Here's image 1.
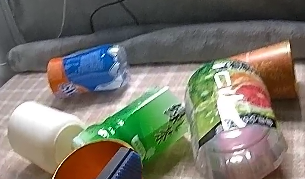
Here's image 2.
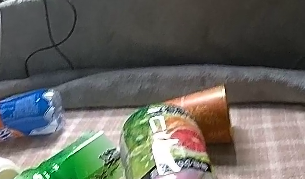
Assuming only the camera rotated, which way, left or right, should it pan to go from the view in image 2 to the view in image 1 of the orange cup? left
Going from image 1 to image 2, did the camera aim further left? no
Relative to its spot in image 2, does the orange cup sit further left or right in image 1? right
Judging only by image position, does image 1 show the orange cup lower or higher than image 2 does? higher
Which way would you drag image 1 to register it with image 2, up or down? down
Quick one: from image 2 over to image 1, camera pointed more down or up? down
